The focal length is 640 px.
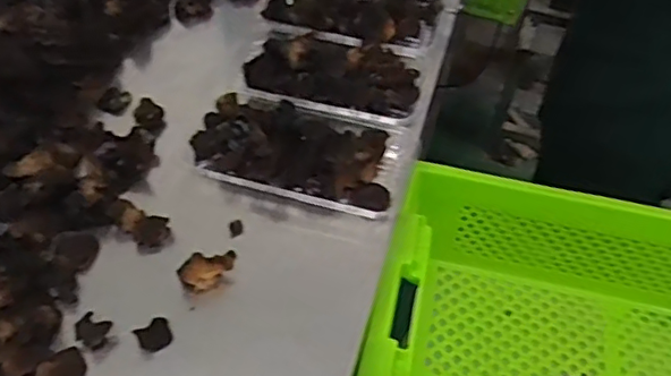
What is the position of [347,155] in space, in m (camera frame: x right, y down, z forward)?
(0.012, -0.033, 0.654)

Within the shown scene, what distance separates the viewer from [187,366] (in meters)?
0.538

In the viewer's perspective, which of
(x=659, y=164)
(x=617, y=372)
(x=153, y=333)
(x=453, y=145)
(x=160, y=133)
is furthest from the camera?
(x=453, y=145)

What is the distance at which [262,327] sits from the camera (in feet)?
1.865

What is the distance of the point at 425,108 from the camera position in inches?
29.11

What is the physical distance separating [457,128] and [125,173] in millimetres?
1223

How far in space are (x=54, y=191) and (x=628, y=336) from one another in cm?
70.8

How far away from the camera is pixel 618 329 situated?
84.3 cm

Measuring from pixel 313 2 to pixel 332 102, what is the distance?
0.570 feet

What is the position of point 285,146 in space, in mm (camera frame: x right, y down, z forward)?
(-50, -41, 643)

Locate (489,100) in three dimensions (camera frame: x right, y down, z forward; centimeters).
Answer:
(41.4, -23.7, 173.8)

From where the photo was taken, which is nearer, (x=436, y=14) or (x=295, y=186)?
(x=295, y=186)

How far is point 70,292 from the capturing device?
568mm

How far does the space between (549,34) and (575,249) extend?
2.728ft

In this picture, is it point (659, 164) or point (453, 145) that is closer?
point (659, 164)

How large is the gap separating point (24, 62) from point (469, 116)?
1256mm

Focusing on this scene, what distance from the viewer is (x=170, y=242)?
0.622 metres

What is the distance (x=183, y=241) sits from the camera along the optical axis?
2.046 feet

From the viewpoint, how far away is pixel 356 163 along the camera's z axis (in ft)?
2.124

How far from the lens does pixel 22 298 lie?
559 mm

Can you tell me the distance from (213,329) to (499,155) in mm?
1331

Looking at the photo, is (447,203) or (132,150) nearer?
(132,150)

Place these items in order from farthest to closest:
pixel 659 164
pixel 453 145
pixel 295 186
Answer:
pixel 453 145, pixel 659 164, pixel 295 186
